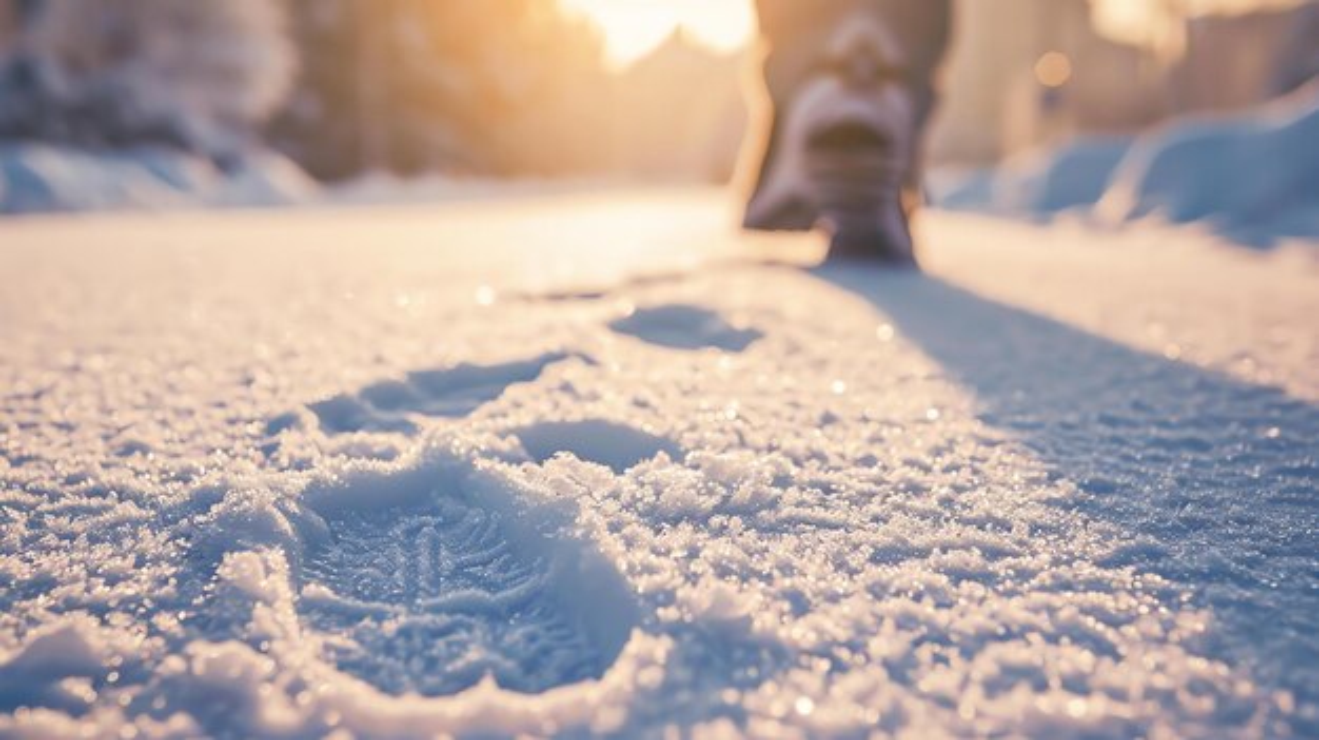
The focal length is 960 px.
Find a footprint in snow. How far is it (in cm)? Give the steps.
Location: (456, 587)
Opposite edges: (304, 557), (633, 625)
Span in the image = sqrt((633 - 304)**2 + (625 - 557)**2) = 336 px
Actual span ~ 11.0 cm
Depth = focal length * actual span / span in the image = 960 * 11.0 / 336 = 31.4 cm
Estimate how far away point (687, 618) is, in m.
0.292
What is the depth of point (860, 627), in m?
0.290
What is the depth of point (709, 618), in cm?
29.1
